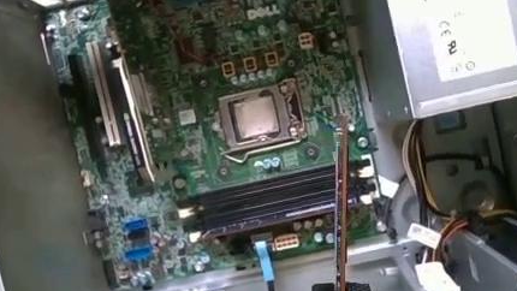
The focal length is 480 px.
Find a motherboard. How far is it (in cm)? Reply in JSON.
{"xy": [203, 100], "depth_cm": 39.7}
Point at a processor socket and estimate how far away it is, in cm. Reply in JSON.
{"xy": [262, 118], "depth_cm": 39.1}
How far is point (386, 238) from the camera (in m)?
0.406
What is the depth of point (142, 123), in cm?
32.8
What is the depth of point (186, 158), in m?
0.399
